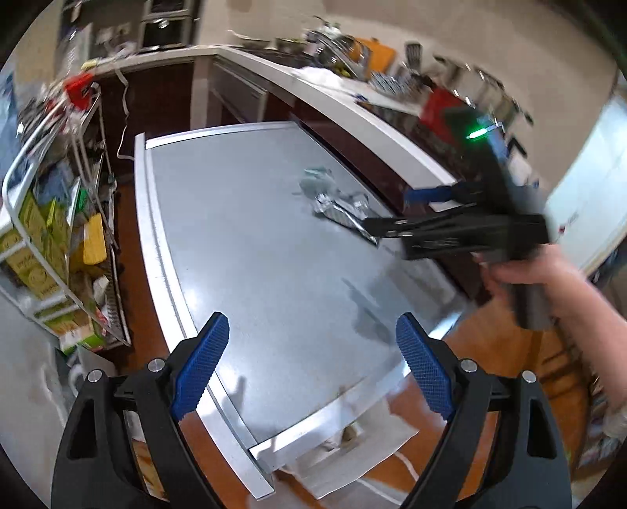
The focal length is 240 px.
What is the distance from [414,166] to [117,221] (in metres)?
1.378

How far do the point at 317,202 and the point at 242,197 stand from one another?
0.110 metres

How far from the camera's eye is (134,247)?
3.122 feet

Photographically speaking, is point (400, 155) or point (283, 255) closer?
point (283, 255)

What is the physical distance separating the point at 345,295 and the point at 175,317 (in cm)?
18.8

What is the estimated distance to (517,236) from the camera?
12.1 centimetres

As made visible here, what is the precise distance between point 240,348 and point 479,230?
22.5 cm

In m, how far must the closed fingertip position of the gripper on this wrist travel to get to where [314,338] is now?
0.119

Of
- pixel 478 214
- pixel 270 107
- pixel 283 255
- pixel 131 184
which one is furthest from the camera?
pixel 131 184

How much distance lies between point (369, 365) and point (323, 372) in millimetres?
53

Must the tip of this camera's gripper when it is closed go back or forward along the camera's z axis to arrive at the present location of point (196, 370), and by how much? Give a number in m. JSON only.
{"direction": "back", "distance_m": 0.054}

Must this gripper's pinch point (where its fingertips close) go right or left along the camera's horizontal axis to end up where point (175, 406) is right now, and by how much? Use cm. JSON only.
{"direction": "left", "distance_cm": 4.3}

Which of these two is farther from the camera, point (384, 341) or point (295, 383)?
point (384, 341)

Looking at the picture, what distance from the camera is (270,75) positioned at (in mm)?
521

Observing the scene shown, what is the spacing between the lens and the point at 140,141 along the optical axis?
33.4cm

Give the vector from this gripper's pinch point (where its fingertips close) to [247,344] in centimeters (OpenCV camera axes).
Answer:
(-6.0, 5.1, 8.5)

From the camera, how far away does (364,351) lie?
0.792 ft

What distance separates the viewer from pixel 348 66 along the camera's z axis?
31.08 inches

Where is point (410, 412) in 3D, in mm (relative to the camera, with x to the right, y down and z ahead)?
(453, 708, 853)

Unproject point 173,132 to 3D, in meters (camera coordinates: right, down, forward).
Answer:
(-0.805, -0.725, 1.106)

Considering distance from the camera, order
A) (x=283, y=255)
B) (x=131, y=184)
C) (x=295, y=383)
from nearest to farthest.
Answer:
(x=295, y=383), (x=283, y=255), (x=131, y=184)

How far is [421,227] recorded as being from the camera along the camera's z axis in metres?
0.165

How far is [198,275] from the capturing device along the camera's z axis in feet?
0.801

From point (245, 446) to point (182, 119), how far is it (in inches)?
58.48

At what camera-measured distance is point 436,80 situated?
0.356 meters

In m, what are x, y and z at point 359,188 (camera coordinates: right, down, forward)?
(0.088, -0.122, 0.421)

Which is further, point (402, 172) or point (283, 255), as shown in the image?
point (402, 172)
